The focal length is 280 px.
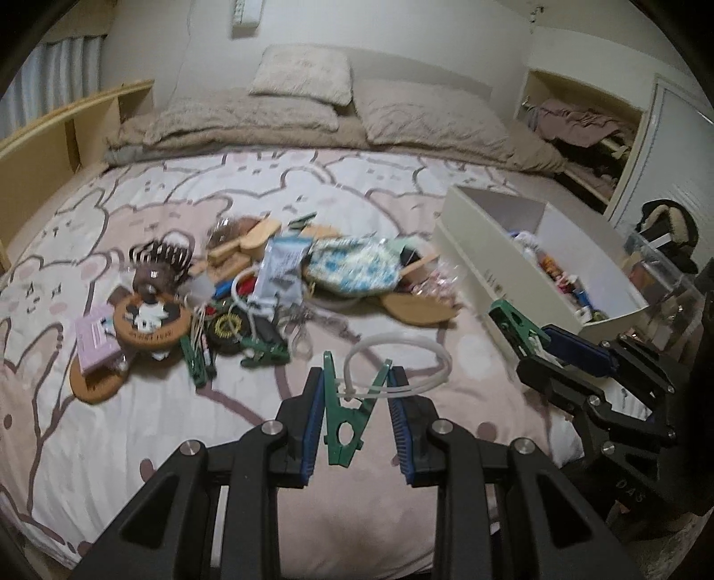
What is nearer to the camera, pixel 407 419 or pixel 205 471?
pixel 205 471

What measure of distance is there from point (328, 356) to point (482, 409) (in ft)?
0.692

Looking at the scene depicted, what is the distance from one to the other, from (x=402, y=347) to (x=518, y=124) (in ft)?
5.090

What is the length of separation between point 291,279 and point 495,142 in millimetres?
1094

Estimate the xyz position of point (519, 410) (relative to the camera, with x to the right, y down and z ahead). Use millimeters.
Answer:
(184, 116, 250)

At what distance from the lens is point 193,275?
32.4 cm

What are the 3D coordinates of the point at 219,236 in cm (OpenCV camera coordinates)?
(-20.2, -10.3, 36.6)

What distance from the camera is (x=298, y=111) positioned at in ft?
2.458

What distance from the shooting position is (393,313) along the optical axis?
327mm

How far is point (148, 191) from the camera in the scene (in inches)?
19.70

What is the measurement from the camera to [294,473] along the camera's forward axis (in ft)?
0.218

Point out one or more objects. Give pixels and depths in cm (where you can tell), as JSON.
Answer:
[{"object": "green clothes peg", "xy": [342, 424]}, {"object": "folded beige duvet", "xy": [313, 116], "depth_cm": 76.0}, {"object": "clear plastic bin", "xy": [661, 277]}, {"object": "white container", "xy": [491, 250], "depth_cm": 31.7}]

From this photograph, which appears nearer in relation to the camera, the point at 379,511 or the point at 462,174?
the point at 379,511

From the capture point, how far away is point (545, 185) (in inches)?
35.97

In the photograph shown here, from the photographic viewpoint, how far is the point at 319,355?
284mm

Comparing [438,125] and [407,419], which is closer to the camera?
[407,419]

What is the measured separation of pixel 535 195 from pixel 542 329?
932mm

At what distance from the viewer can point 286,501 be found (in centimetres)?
17.8
